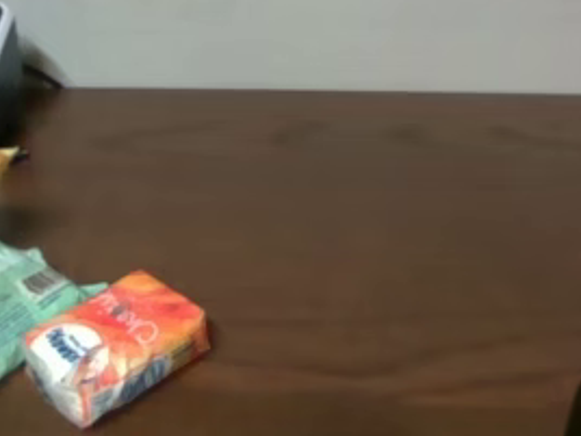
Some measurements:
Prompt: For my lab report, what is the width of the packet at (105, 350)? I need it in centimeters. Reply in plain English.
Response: Around 4.8 cm, I'd say.

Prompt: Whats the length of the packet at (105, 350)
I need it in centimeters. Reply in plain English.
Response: It measures roughly 7.6 cm.

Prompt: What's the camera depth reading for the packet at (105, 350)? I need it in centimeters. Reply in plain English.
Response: Around 30.0 cm.

